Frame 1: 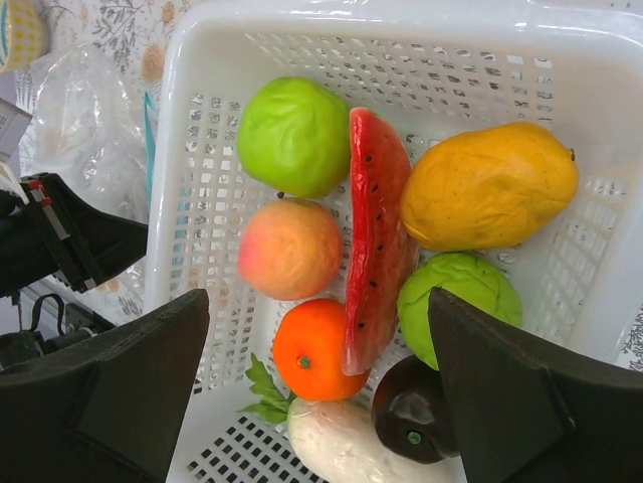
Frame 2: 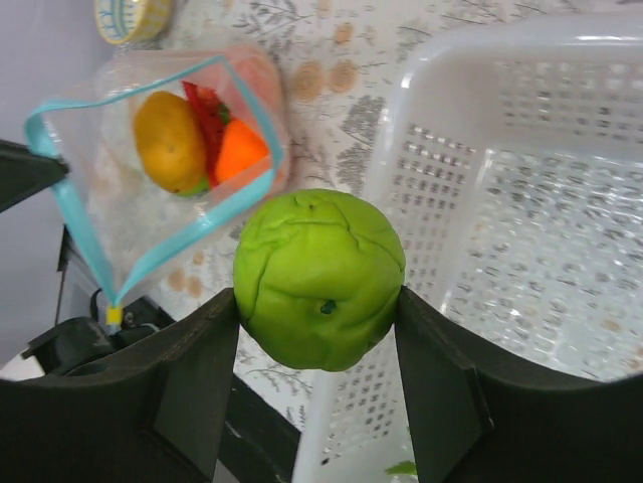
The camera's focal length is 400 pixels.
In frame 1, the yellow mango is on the right.
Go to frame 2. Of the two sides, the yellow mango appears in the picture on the left.
